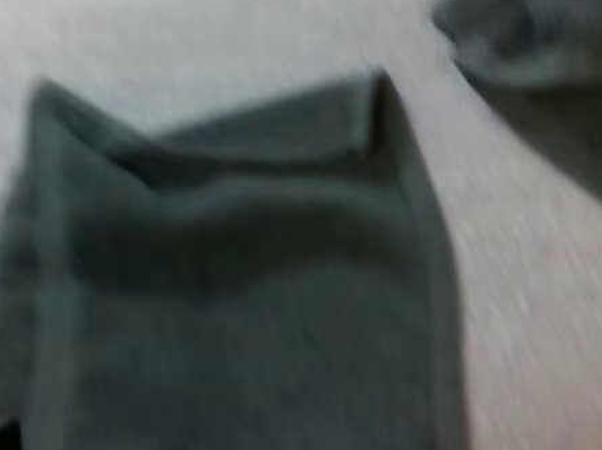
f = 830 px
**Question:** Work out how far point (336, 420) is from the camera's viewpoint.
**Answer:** I'd say 38.0 centimetres.

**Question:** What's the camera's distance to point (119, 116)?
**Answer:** 50.0 centimetres, roughly.

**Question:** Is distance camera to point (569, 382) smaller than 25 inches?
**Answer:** yes

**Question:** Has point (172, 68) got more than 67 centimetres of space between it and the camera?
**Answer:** no

